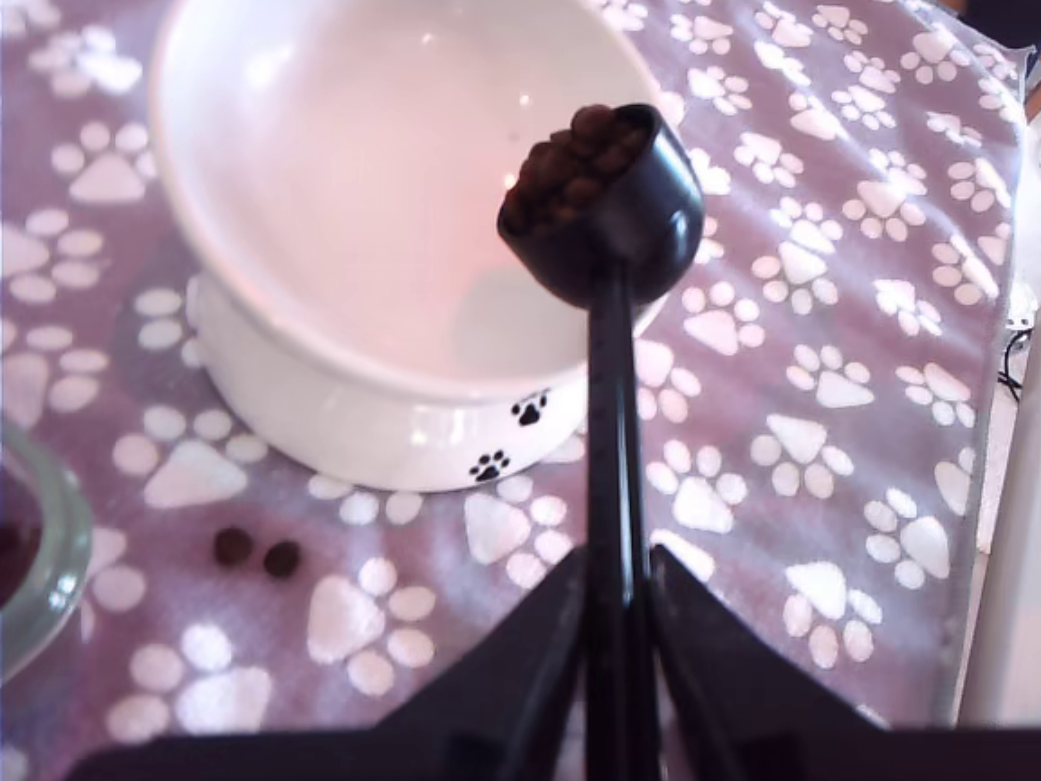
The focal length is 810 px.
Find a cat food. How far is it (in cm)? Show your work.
Position in the image: (567, 172)
Edges: (508, 229), (619, 118)
Size in the image = √((619 - 508)² + (229 - 118)²) = 157 px
True size ≈ 3.6 cm
Depth = focal length × true size / size in the image = 810 × 3.6 / 157 = 18.6 cm
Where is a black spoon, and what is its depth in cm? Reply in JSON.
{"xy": [610, 258], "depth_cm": 17.3}
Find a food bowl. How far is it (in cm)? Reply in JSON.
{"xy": [354, 100], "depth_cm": 22.0}
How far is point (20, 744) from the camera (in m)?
0.163
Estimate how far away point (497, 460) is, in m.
0.225
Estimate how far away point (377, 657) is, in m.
0.195
